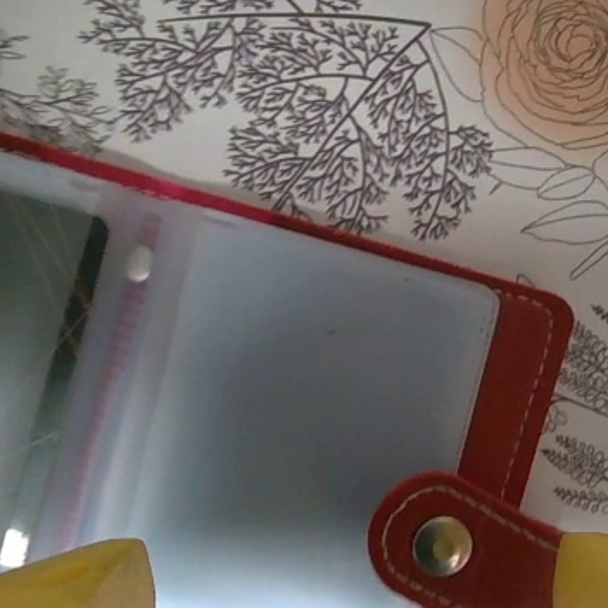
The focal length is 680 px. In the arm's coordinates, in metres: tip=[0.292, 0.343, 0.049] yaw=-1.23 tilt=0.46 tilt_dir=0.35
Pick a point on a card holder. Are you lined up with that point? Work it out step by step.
Card holder: at (247, 370)
Spot straight below the gripper: (354, 505)
Error right in the picture ≈ -0.020 m
Error up in the picture ≈ 0.025 m
Picture right, in the arm's axes = (cos(yaw), sin(yaw)) = (cos(-1.23), sin(-1.23)) = (0.334, -0.942)
Picture up, in the arm's axes = (-sin(yaw), cos(yaw)) = (0.942, 0.334)
Move = error right · picture right + error up · picture up = -0.020 · (0.334, -0.942) + 0.025 · (0.942, 0.334) = (0.017, 0.027) m
New position = tip + move = (0.292, 0.343) + (0.017, 0.027) = (0.309, 0.370) m
Length of the move = √(0.017² + 0.027²) = 0.032 m
Lined up (within 0.02 m)? 0.032 ≥ 0.02, so no
